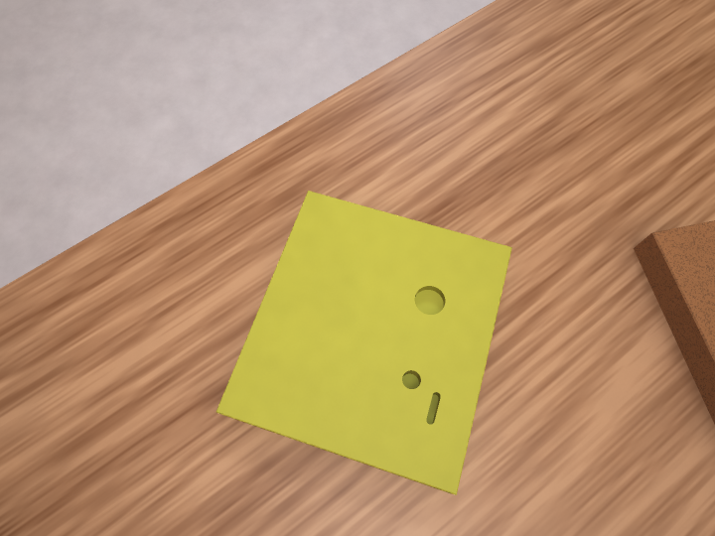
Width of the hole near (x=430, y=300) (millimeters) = 18
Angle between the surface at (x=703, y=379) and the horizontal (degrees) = 90
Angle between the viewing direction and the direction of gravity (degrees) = 23
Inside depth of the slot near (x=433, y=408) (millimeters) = 8
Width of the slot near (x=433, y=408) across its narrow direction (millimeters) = 4
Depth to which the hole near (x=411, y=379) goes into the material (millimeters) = 10
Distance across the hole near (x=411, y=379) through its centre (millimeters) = 10
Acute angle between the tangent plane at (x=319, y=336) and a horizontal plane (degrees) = 0
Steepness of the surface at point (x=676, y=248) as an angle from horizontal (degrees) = 0
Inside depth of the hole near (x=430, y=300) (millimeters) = 7
